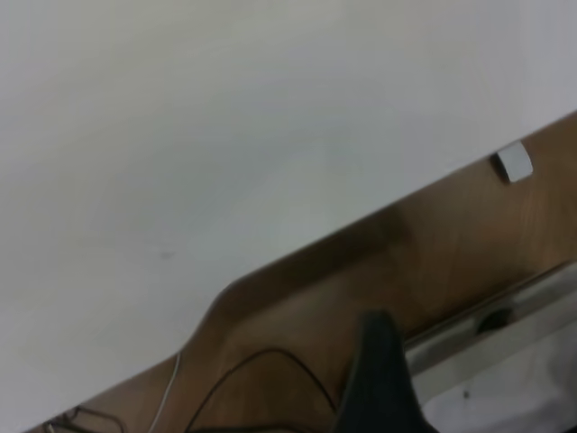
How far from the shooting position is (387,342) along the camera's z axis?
0.355 feet

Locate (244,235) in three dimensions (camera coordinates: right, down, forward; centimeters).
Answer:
(-3.2, 0.8, 35.6)

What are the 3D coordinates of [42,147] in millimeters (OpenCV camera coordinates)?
(-165, -50, 367)

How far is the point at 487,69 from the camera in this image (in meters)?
0.371

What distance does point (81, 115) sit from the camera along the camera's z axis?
0.372m

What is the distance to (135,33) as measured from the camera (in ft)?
1.263

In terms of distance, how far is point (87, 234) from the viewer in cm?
35.5

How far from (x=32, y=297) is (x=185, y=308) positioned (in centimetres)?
9.6

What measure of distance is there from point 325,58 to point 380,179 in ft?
0.303

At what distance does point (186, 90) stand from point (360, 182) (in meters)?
0.133

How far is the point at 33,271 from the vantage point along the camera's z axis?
351 millimetres

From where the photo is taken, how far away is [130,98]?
37.5 centimetres

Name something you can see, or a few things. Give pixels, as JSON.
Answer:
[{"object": "small white tag", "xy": [514, 161]}]

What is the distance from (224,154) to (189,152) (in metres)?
0.023

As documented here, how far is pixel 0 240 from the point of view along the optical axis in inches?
14.00
